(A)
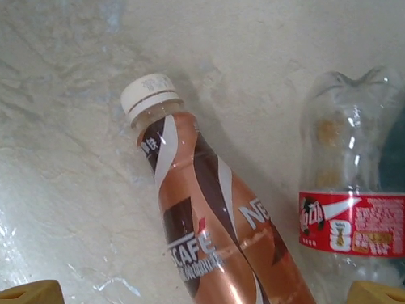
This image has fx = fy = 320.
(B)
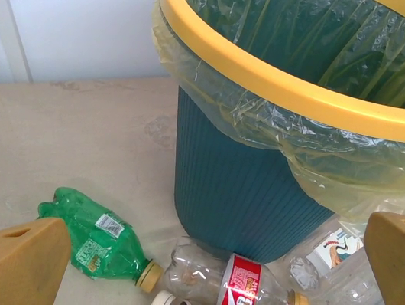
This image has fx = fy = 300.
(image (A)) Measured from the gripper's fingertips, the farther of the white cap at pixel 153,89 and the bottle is the white cap.
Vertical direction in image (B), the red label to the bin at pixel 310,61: up.
